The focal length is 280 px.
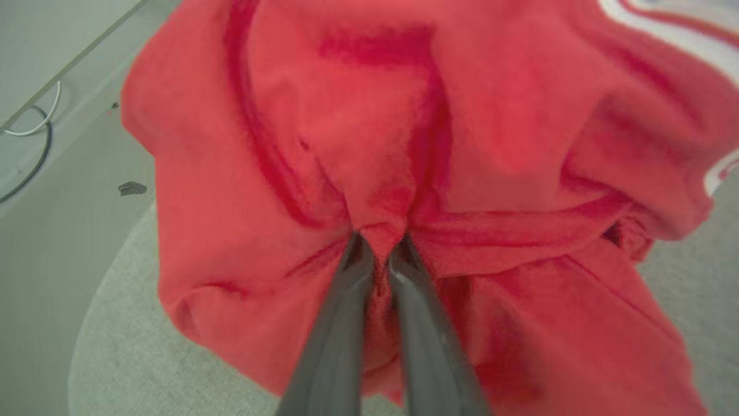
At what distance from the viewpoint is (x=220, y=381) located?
12.5 centimetres

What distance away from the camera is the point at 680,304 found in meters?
0.122

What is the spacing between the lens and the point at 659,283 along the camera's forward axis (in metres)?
0.124

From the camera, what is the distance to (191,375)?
12.5cm
